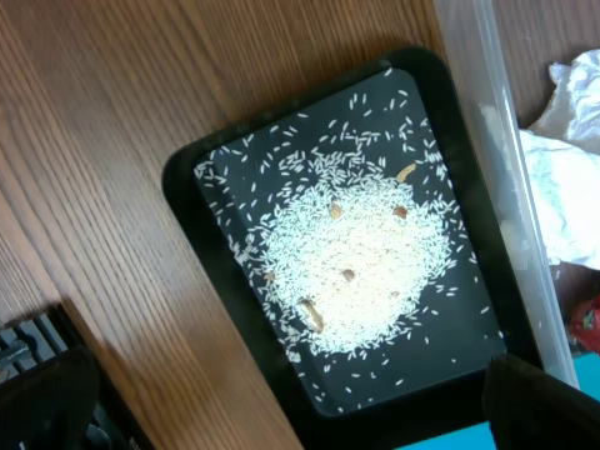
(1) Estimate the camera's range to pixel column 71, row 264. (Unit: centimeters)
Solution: 32.0 centimeters
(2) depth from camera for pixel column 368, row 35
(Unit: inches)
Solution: 10.3 inches
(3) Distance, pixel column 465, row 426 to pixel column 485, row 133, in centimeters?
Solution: 23.7 centimeters
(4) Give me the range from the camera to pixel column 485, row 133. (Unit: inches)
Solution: 8.2 inches
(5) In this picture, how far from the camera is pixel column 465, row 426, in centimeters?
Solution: 31.9 centimeters
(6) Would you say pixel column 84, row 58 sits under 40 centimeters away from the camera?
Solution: yes
